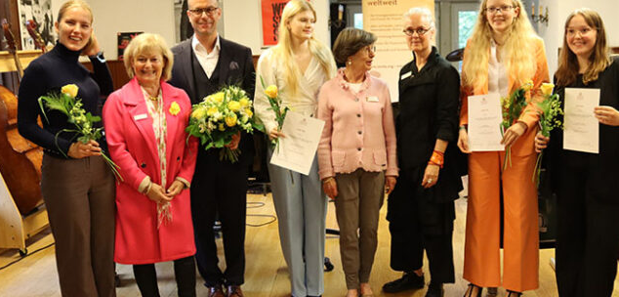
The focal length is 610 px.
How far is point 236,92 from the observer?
3.00 meters

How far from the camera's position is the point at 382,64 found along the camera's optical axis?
18.4 feet

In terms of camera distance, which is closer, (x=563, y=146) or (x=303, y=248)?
(x=563, y=146)

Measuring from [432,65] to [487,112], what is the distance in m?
0.36

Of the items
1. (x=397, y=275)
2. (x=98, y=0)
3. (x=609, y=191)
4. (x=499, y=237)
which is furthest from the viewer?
(x=98, y=0)

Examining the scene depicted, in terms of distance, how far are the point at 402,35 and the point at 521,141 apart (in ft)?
9.02

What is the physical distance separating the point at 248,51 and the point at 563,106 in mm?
1618

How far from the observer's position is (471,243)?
323 centimetres

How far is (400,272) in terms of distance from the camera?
153 inches

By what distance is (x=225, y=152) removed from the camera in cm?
310

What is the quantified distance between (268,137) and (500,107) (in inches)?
46.3

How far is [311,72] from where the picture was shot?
3.20 metres

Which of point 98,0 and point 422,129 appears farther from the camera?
point 98,0

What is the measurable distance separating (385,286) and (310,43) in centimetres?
146

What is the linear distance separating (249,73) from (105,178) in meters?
0.93

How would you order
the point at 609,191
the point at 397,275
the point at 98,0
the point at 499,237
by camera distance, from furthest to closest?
the point at 98,0
the point at 397,275
the point at 499,237
the point at 609,191

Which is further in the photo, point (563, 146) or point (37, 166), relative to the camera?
point (37, 166)

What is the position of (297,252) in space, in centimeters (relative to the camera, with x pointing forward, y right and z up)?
(334, -7, -56)

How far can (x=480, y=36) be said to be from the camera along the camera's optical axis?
118 inches

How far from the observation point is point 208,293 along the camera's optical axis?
3.52 metres

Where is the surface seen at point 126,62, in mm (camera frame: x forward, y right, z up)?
(2931, -868, 410)

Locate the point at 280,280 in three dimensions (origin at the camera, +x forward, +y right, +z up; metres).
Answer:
(3.82, -0.18, -0.82)

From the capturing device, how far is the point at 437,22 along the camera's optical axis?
367 inches
